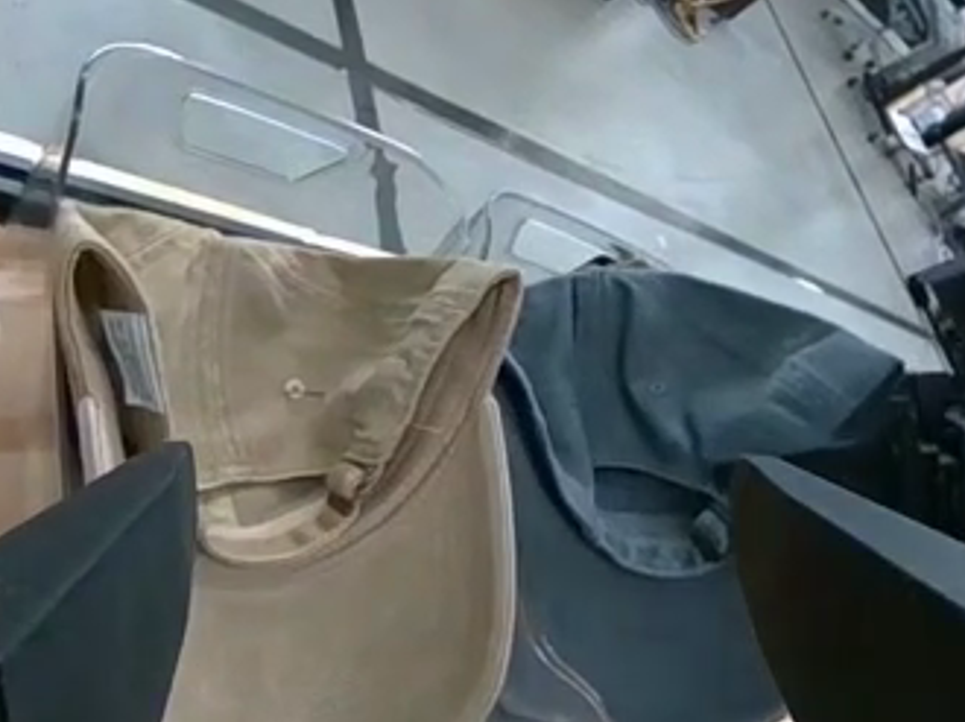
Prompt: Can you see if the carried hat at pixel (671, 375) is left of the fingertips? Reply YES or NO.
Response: NO

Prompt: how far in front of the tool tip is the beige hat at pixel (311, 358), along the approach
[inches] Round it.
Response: 11 inches

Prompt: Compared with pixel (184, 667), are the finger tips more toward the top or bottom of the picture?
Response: Top

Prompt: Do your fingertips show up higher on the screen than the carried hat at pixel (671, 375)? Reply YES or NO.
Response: NO

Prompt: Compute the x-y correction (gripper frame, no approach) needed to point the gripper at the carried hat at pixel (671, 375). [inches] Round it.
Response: Right: 5 inches, down: 5 inches

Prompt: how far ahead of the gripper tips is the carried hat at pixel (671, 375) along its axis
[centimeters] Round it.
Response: 34 centimeters

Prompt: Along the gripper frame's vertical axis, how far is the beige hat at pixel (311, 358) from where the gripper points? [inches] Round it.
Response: Down: 4 inches

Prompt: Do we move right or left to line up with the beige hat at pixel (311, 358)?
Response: Left

